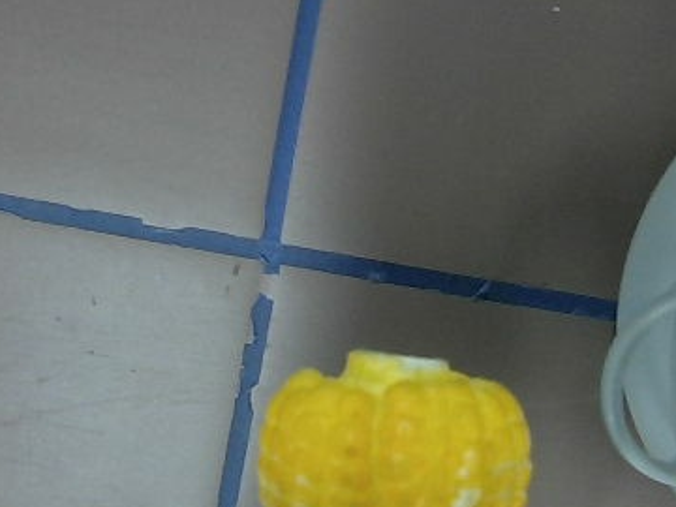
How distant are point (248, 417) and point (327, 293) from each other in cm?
7.4

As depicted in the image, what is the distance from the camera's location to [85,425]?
0.427 meters

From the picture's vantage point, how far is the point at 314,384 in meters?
0.150

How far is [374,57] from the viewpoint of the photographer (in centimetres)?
40.4

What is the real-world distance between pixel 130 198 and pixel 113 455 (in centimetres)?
12.9

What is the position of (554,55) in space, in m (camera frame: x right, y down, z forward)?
(0.098, -0.089, 0.403)

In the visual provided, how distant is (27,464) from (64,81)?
189 millimetres

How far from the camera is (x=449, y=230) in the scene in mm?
413

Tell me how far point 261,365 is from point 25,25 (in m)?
0.192

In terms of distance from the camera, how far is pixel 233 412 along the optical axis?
0.426 m

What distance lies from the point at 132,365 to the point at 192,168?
0.101 metres

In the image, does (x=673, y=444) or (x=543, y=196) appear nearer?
(x=673, y=444)

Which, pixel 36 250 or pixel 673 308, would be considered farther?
pixel 36 250

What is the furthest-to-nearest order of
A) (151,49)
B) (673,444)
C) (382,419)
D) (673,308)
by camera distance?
1. (151,49)
2. (673,444)
3. (673,308)
4. (382,419)

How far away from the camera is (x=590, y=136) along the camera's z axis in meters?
0.407

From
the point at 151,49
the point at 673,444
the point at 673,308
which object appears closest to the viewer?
the point at 673,308

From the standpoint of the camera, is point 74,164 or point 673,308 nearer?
point 673,308

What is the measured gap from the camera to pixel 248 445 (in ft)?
1.402

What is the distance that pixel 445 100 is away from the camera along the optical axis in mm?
406

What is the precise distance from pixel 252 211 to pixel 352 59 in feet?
0.274

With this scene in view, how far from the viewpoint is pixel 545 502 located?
0.430 meters

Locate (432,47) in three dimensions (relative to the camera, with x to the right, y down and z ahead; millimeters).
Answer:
(43, -93, 403)

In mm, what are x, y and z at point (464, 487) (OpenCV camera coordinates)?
(20, 37, 138)
